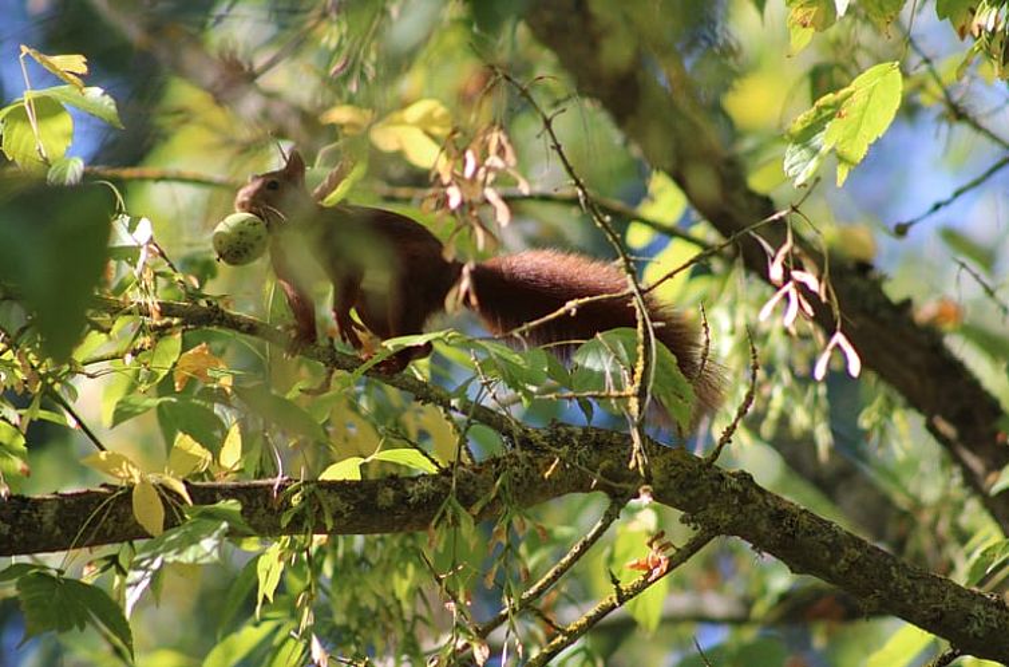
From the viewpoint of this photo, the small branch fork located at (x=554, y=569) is 1351 mm away.
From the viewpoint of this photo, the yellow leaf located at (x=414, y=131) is 1540 mm away.
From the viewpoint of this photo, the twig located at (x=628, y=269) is 1290 mm away.
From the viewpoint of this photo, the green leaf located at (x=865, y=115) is 1328 mm away.
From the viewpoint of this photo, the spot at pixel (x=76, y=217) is 842 mm away.
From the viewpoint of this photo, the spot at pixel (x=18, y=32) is 930 mm away.
